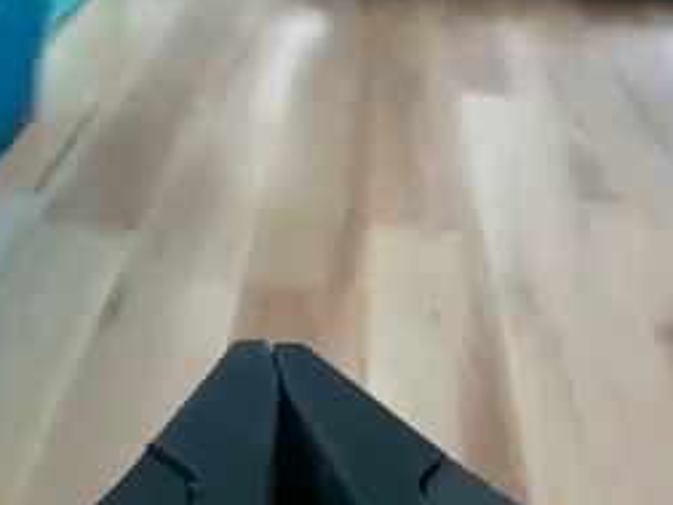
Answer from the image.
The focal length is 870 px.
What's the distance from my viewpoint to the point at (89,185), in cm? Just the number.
37.1
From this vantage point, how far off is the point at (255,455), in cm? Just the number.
7.5
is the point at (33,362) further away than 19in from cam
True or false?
false
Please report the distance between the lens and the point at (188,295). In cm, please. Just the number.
31.3
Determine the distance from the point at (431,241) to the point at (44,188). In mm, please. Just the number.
167
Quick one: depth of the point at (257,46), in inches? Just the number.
21.4
